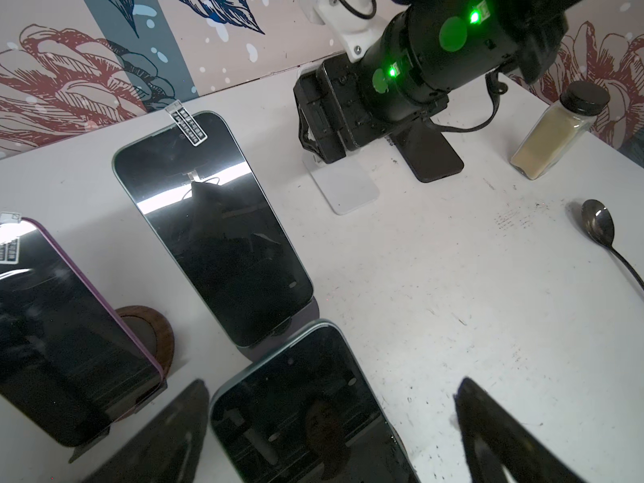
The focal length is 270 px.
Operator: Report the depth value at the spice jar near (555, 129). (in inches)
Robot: 12 inches.
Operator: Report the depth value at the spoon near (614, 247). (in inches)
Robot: 12 inches.
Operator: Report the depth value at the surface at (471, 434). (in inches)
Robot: 3 inches.
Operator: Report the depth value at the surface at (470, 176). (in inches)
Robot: 14 inches.
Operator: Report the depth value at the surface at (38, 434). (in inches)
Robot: 9 inches.
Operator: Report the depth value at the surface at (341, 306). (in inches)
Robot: 11 inches.
